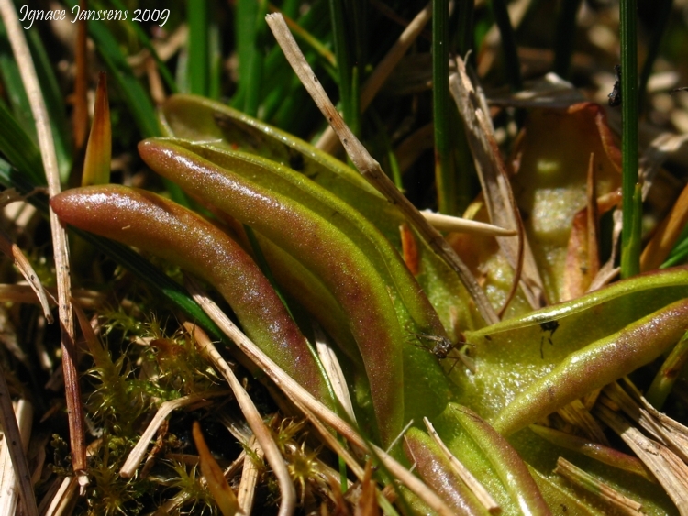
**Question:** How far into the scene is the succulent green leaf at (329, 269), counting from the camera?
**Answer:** Approximately 2.6 in

